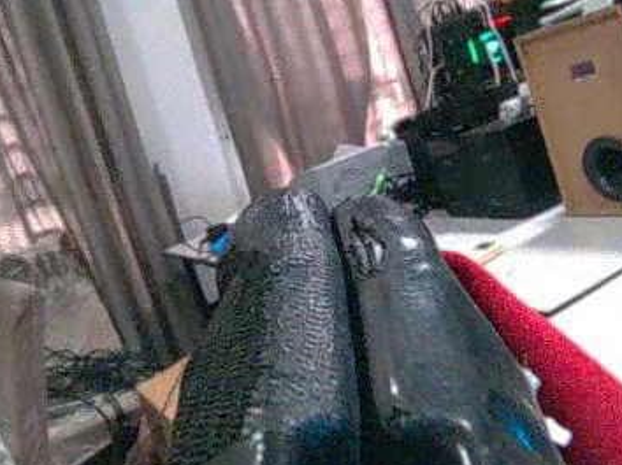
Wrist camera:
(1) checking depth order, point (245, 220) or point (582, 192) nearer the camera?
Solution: point (245, 220)
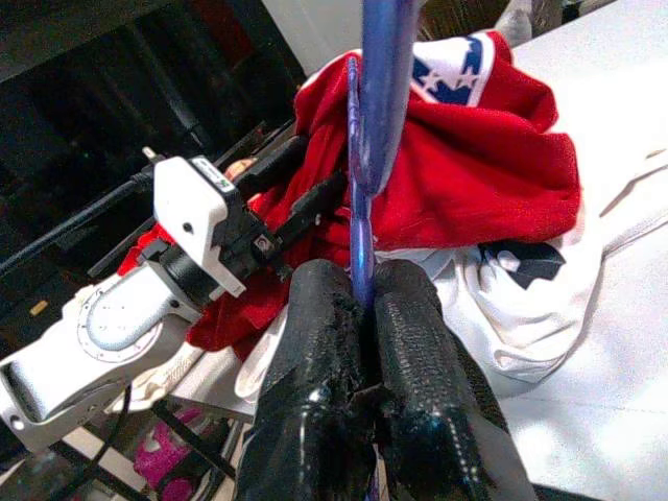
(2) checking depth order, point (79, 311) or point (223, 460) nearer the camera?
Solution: point (79, 311)
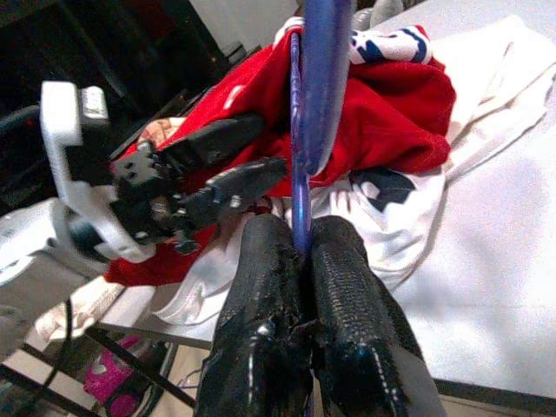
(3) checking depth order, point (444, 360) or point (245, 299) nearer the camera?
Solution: point (245, 299)
